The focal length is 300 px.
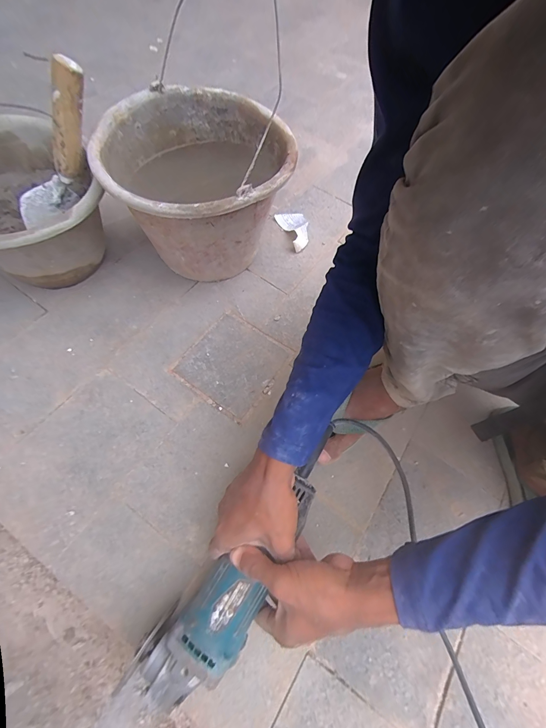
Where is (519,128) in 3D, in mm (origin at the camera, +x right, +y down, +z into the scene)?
(74, -71, 91)

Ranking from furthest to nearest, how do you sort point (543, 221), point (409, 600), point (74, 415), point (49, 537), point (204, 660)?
point (74, 415) > point (49, 537) > point (204, 660) > point (409, 600) > point (543, 221)

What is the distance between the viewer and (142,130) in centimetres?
48.8

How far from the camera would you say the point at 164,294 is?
0.548 m

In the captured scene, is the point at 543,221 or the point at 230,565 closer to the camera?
the point at 543,221

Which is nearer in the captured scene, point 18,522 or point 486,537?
point 486,537

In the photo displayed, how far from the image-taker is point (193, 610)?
296mm

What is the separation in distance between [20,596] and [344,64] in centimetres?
149.8

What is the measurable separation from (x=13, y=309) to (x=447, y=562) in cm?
67.3

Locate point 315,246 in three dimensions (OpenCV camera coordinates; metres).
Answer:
(0.088, -0.246, 0.631)

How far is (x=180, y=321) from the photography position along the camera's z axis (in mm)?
526

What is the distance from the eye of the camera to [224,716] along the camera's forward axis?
31.6 cm

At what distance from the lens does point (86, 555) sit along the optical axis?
36.6 centimetres

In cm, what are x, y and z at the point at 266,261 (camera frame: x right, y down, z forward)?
(-1.3, -20.7, 60.5)

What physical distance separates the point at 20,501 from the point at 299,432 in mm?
376

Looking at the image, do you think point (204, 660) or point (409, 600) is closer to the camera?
point (409, 600)

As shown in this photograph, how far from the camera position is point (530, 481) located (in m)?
0.411

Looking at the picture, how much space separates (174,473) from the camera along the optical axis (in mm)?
417

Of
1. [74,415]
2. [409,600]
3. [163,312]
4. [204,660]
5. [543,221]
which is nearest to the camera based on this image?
[543,221]

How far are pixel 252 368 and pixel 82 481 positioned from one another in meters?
0.284

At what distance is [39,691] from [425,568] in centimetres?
43.8

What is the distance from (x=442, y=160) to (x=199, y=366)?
0.430m

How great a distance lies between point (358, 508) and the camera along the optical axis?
1.375ft
